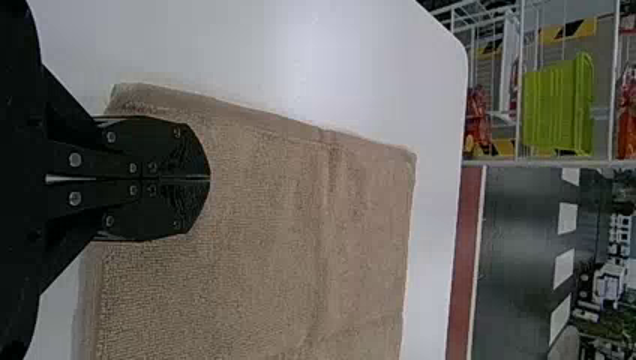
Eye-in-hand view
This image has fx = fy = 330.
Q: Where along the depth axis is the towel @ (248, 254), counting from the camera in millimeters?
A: roughly 241mm
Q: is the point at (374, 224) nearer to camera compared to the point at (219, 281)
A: no
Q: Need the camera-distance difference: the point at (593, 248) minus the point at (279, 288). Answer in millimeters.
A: roughly 8220mm
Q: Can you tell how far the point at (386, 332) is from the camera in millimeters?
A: roughly 384mm
